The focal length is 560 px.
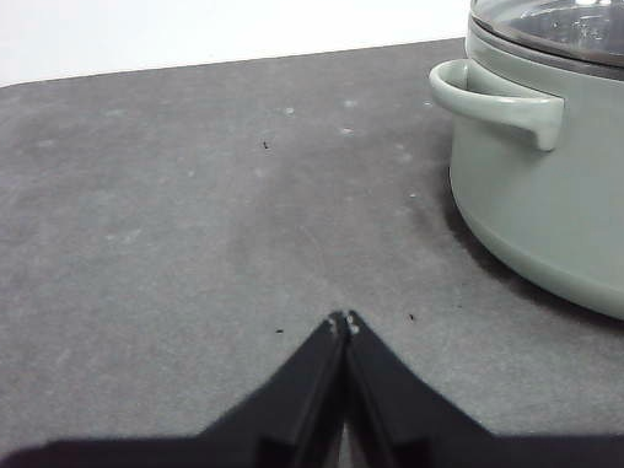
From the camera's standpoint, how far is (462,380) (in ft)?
0.89

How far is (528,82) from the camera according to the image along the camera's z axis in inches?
9.83

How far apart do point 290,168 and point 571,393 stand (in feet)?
0.94

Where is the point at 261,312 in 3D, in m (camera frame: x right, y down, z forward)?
(-0.029, 0.045, 0.325)

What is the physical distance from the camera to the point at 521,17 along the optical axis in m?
0.34

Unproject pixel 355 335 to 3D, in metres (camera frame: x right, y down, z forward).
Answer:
(0.009, 0.021, 0.116)

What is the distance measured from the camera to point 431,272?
34.2cm

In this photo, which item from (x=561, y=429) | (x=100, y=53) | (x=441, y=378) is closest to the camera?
(x=561, y=429)

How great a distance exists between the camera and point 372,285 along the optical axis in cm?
33.6

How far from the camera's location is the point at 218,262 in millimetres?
371

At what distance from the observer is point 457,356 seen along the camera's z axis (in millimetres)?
285

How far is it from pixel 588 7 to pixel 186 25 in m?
0.52

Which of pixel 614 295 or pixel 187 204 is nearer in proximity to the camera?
pixel 614 295

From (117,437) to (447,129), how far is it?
37.9cm

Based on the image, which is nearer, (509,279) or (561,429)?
(561,429)

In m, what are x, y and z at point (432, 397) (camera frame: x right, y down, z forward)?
(0.019, 0.026, 0.089)

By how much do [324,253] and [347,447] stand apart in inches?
5.78

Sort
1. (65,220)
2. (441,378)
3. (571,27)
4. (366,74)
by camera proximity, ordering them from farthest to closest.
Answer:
1. (366,74)
2. (65,220)
3. (571,27)
4. (441,378)

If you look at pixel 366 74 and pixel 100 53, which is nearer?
pixel 366 74

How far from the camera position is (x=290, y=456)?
0.238 feet

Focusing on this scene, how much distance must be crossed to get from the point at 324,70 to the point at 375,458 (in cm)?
64.6

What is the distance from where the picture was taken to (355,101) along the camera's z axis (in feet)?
1.93

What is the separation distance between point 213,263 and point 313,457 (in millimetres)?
288
